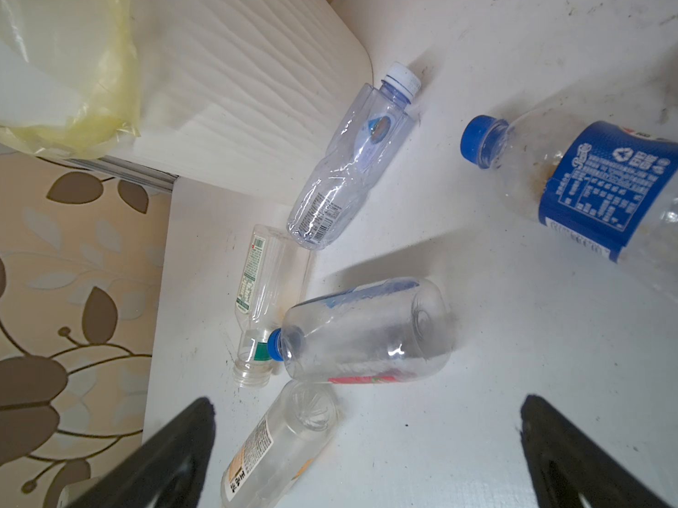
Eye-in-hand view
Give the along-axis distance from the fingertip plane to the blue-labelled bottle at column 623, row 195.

2.7 inches.

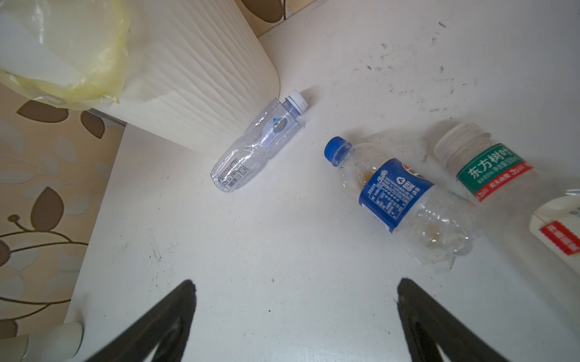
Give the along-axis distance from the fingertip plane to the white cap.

9.8 inches.

